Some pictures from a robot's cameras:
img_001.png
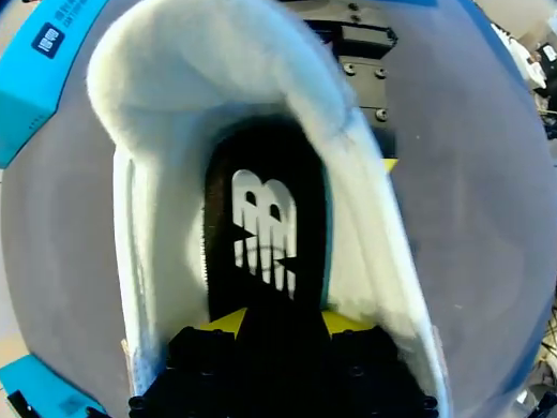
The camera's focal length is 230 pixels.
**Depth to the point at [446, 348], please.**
About 12.0 cm

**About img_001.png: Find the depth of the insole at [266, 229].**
About 9.9 cm

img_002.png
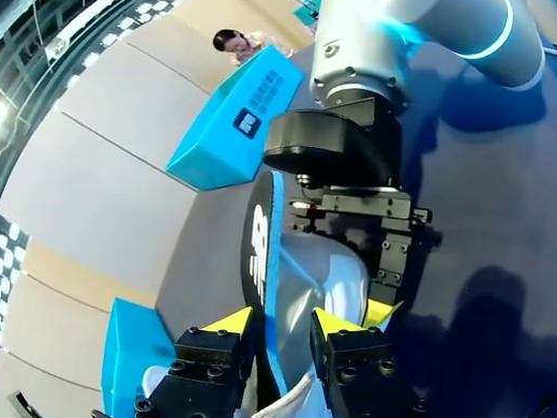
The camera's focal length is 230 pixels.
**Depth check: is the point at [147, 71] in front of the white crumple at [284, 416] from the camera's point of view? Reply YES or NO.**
NO

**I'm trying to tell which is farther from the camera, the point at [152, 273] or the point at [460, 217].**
The point at [152, 273]

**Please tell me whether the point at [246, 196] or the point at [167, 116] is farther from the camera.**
The point at [167, 116]

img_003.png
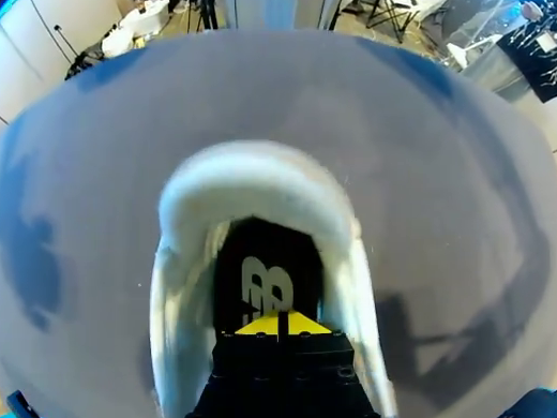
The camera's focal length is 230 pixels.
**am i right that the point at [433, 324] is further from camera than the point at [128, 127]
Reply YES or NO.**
NO

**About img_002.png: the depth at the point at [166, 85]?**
About 146.8 cm

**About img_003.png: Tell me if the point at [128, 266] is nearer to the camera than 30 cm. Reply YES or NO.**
YES

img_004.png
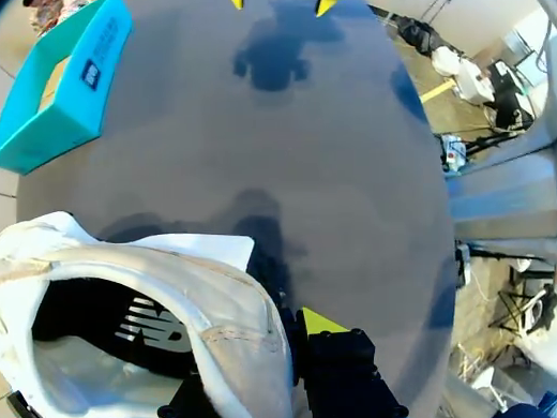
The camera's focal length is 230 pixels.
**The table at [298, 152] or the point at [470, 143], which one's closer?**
The table at [298, 152]

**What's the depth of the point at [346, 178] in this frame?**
About 33.7 cm

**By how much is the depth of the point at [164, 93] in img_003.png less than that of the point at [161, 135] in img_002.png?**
126.2 cm

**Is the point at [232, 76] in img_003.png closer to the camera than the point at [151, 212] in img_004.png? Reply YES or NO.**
YES

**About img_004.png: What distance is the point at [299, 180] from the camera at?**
About 32.9 cm

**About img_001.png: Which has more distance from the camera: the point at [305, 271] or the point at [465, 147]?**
The point at [465, 147]

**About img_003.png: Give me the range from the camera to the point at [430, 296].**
About 15.3 cm

